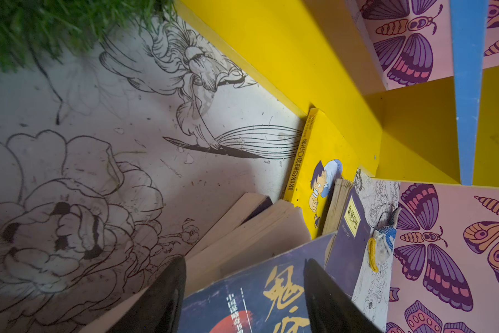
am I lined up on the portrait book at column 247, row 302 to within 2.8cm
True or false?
false

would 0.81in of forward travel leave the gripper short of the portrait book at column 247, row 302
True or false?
false

